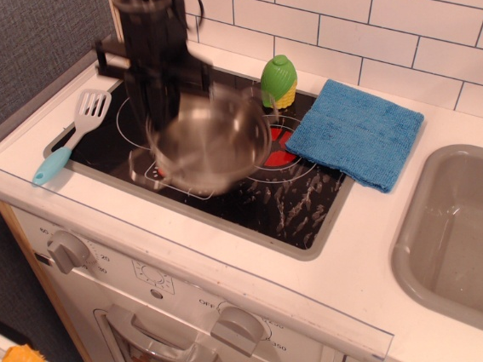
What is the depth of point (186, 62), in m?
0.385
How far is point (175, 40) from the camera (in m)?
0.400
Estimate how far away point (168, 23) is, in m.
0.382
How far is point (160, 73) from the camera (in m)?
0.397
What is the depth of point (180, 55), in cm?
39.3
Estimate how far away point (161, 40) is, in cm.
37.9
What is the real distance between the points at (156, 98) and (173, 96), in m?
0.014
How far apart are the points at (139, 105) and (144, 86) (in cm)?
1.6
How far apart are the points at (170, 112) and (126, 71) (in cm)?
5.0
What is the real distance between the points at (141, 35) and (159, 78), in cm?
3.7
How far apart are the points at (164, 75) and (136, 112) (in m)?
0.045
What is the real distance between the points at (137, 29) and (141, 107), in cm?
6.9
